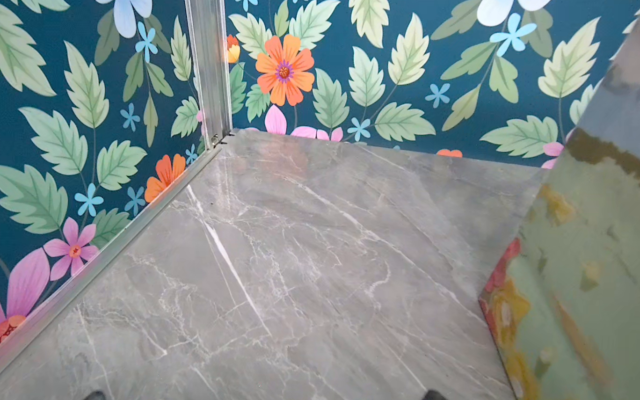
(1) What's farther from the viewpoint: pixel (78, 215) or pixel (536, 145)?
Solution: pixel (536, 145)
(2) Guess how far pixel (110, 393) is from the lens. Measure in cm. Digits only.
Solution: 15.6
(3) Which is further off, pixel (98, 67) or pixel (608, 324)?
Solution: pixel (98, 67)
